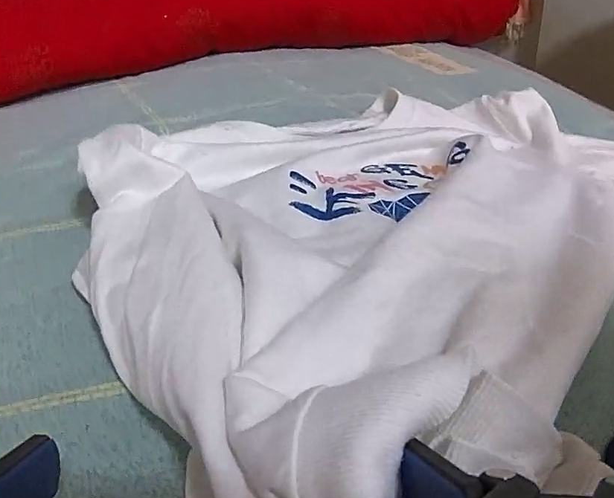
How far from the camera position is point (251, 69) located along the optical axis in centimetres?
59.0

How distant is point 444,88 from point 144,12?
341 millimetres

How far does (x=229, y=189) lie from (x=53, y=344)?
14.4 cm

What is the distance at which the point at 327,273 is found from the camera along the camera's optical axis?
211 mm

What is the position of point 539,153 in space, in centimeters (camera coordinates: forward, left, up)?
(41.1, -18.7, 7.9)

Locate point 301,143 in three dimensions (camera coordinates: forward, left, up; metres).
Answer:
(0.369, 0.002, 0.071)

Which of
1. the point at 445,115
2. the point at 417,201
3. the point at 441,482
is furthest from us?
the point at 445,115

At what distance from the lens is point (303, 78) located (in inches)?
22.40

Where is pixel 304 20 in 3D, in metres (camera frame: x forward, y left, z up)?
(0.668, -0.005, 0.293)

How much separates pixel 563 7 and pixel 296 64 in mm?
1469

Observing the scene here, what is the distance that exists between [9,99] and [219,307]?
468mm

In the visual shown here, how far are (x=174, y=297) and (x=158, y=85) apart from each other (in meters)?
0.412

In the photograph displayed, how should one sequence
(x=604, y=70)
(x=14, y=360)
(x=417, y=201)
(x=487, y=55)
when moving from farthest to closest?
(x=604, y=70), (x=487, y=55), (x=417, y=201), (x=14, y=360)

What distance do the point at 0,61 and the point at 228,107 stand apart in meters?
0.251

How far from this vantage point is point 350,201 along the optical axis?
0.315 m

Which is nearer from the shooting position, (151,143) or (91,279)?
(91,279)

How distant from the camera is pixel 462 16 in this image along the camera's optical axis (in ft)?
2.610

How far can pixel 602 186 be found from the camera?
1.183 feet

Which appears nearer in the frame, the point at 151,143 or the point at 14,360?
the point at 14,360

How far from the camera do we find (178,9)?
57.8 cm

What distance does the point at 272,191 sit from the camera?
318 mm

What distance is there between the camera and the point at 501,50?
6.587ft

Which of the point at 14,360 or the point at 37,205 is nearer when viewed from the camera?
the point at 14,360
